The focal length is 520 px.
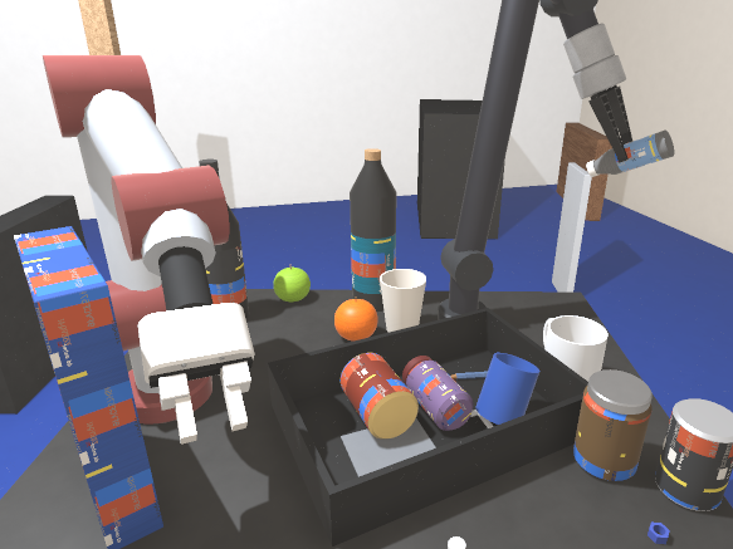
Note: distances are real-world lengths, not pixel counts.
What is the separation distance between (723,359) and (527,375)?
1.778 metres

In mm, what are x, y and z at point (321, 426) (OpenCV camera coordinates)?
(-61, 211, 742)

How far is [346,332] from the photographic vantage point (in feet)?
3.001

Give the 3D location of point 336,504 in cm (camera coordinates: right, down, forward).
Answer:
(-3.0, 23.7, 55.2)

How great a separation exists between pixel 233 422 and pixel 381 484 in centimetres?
17.8

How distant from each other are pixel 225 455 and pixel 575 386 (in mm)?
477

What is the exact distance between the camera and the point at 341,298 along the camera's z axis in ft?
3.608

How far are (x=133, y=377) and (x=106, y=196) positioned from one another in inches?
10.88

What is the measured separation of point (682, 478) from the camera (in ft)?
1.907

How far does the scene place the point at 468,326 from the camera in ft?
2.885

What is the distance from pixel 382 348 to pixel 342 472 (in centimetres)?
21.4

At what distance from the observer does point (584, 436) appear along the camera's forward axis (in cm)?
63.7

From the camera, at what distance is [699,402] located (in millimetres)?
596

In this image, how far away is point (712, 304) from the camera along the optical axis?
2.390 m

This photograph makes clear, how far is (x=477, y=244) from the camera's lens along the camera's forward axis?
2.949 feet

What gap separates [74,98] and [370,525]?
0.597 metres

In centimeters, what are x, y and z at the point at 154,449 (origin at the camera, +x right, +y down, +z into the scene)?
(-27.5, 22.9, 72.0)

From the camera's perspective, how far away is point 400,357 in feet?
2.772
